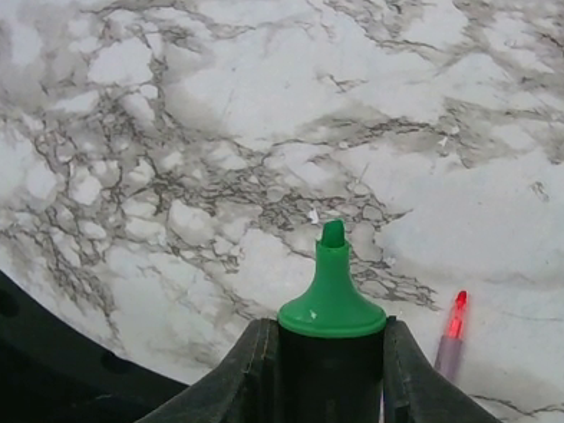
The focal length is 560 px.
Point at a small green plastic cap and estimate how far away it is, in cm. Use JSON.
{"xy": [330, 311], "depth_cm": 13.5}
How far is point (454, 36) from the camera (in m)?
0.337
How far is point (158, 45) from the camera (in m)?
0.403
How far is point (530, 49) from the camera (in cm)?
32.1
